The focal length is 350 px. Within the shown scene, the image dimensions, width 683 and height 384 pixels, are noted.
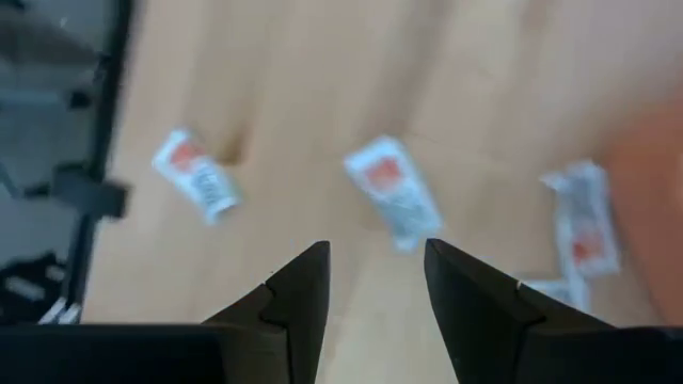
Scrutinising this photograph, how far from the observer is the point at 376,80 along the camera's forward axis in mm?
196

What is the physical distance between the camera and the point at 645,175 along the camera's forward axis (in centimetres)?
17.7

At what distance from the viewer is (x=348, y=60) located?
198mm

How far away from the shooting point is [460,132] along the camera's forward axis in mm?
192

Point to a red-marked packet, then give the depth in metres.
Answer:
(394, 192), 0.202 metres

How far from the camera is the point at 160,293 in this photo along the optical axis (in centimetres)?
23.8

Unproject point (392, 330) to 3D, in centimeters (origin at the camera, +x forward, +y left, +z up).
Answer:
(21.3, -3.0, -8.4)

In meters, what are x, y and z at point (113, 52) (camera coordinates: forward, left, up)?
(0.222, 0.149, 0.092)

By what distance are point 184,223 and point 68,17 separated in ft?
0.510

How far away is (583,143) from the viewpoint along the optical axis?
0.182 m

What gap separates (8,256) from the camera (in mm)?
255

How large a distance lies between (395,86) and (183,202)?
6.05 inches

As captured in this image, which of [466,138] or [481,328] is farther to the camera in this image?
[466,138]

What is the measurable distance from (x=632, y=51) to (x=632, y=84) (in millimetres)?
16

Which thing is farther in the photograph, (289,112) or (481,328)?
(289,112)

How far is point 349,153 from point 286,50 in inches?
2.80

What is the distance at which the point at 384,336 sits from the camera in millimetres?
214
